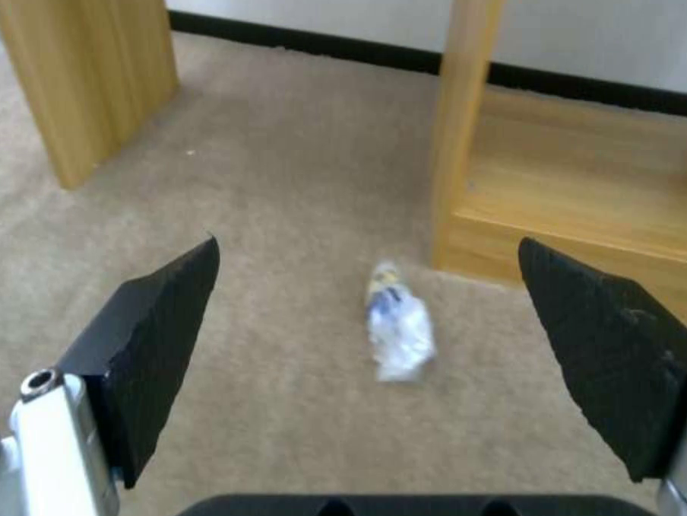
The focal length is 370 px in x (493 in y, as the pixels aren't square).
distance camera the surface at x=224, y=347
Answer in a sentence.

The camera is 504 millimetres from the surface at x=224, y=347.

Which one is farther, camera-wise: the surface at x=498, y=218 or the surface at x=392, y=113? Answer in a sentence.

My answer is the surface at x=392, y=113.

Camera distance of the surface at x=368, y=138? Tell me briefly.

About 845 millimetres.

is the surface at x=534, y=364 behind the surface at x=599, y=73 depth-wise

No

